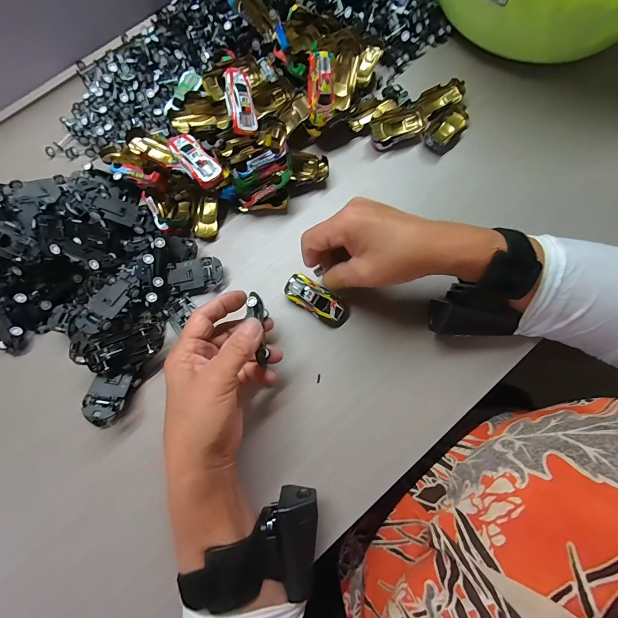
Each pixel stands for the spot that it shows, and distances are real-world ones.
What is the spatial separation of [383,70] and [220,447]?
473 millimetres

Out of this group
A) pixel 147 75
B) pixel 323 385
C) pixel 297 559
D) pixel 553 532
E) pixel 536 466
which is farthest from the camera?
pixel 147 75

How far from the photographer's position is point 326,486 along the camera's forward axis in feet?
0.863

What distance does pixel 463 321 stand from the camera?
26.5 centimetres

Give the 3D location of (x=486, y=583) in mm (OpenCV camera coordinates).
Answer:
(107, 165, 185)

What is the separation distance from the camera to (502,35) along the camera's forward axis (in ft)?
1.187

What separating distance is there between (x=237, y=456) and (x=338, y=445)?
0.292 feet

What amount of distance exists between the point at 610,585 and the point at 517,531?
0.044 metres

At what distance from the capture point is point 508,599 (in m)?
0.172

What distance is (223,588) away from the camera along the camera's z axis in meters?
0.197

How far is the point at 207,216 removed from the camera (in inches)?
13.70

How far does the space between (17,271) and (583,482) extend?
0.477m

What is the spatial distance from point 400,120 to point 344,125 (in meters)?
0.066

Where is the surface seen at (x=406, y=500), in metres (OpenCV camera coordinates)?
(0.093, 0.182, 0.293)

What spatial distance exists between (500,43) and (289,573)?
23.20 inches

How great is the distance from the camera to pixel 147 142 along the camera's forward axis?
33.4 centimetres

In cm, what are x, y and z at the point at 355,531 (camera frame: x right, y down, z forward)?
(5.2, 24.7, 34.2)

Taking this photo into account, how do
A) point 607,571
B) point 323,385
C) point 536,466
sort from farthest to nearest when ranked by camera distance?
point 323,385
point 536,466
point 607,571

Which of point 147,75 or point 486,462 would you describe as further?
point 147,75

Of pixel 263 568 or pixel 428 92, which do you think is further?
pixel 428 92

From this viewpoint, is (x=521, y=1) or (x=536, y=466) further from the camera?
(x=521, y=1)

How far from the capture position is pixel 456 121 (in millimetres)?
363

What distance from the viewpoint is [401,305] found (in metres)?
0.301
